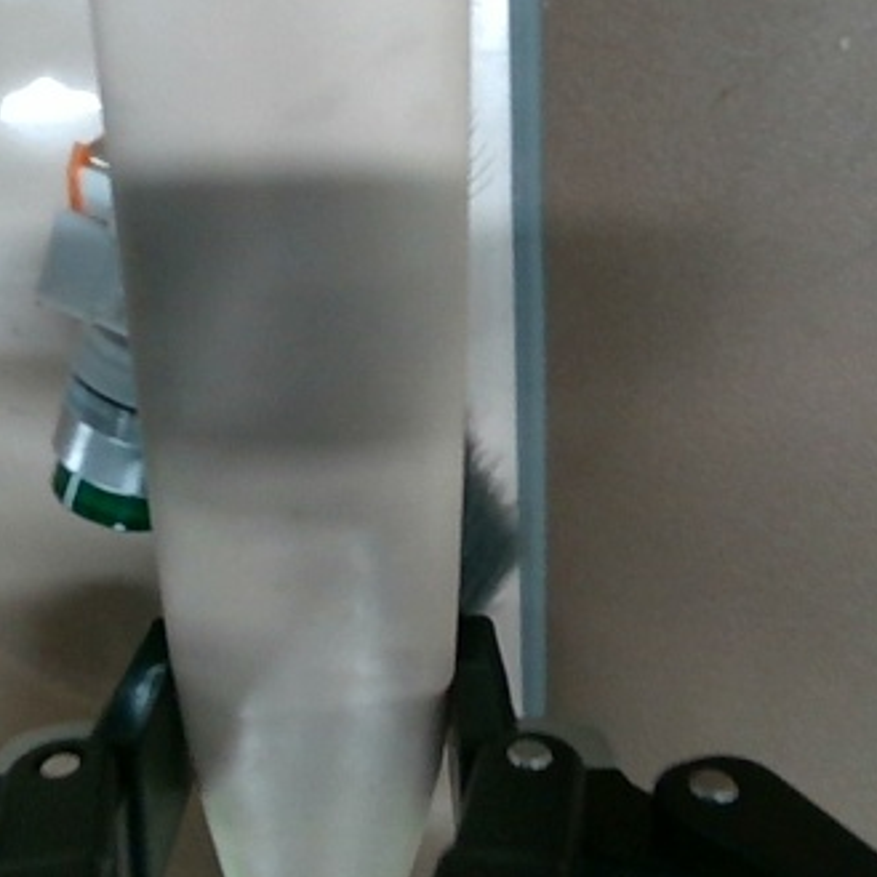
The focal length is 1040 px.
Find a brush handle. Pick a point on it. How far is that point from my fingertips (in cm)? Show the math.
Where the fingertips would meet: pixel (319, 670), depth ≈ 16.4 cm
Brush handle: pixel (278, 318), depth ≈ 11.5 cm
Ahead = object depth - fingertip depth = 11.5 - 16.4 = -4.9 cm
Right of the fingertips ≈ -0.1 cm
Down from the fingertips ≈ -5.7 cm
Straight-line distance = sqrt(ahead^2 + right^2 + down^2) = sqrt((-4.9)^2 + (-0.1)^2 + (-5.7)^2) = 7.5 cm
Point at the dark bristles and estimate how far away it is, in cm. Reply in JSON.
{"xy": [489, 531], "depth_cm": 17.7}
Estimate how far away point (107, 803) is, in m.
0.109
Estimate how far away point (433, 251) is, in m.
0.120
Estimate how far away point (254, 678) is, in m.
0.130
